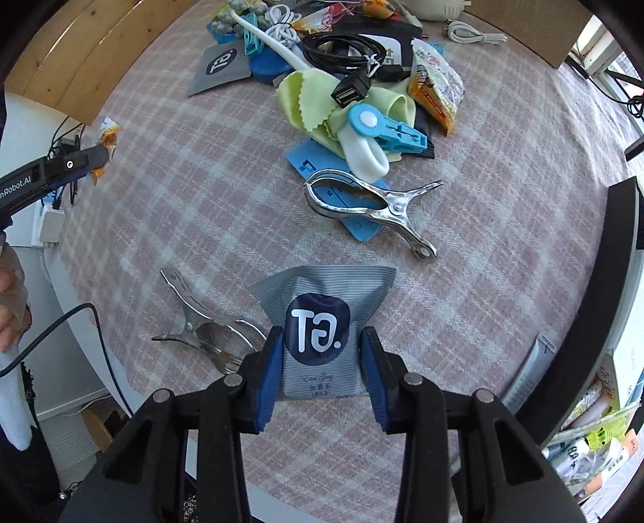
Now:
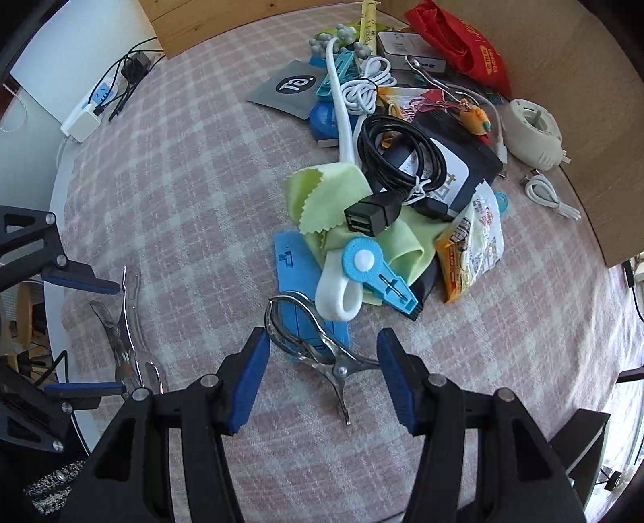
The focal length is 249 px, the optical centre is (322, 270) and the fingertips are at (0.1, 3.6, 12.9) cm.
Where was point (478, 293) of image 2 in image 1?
[467, 120]
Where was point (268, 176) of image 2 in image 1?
[249, 128]
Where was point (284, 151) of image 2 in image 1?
[249, 106]
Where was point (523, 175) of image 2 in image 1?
[441, 29]
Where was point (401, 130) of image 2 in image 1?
[332, 38]
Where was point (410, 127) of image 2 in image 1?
[337, 33]
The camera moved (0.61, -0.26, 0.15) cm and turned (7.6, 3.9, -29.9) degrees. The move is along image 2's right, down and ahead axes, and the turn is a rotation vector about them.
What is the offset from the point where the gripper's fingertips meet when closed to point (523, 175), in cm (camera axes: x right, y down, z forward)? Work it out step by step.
Same point in image 1: (441, 29)
Lens distortion: too large to triangulate
Depth ≈ 15.3 cm
Right of the camera ≈ 17.7 cm
Down from the camera ≈ -8.3 cm
Offset = (right, down, depth) - fingertips = (17.7, -8.3, 15.3) - (0.1, 3.6, 12.9) = (17.6, -11.9, 2.4) cm
Between the fingers? no
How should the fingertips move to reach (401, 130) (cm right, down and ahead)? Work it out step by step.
Same point in image 1: (332, 38)
Lens distortion: too large to triangulate
Depth ≈ 14.4 cm
Right of the camera ≈ 5.5 cm
Down from the camera ≈ -9.5 cm
Offset = (right, down, depth) - fingertips = (5.5, -9.5, 14.4) - (0.1, 3.6, 12.9) = (5.4, -13.1, 1.5) cm
Between the fingers? no
